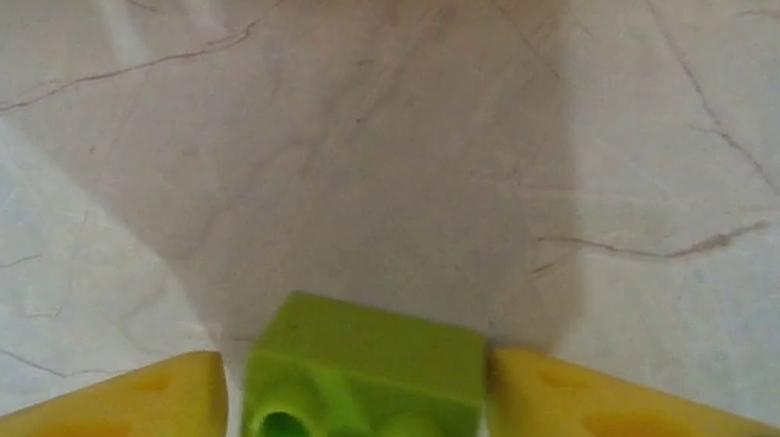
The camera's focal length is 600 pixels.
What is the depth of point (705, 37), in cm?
7.8
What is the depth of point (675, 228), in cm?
8.3
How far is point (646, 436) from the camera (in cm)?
7.0
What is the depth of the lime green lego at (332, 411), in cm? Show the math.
Actual size ≈ 3.2 cm
Edge pixels: (244, 404), (479, 424)
Size in the image = √((479 − 244)² + (424 − 404)²) = 236 px
Distance = focal length × actual size ÷ size in the image = 600 × 3.2 ÷ 236 = 8.1 cm
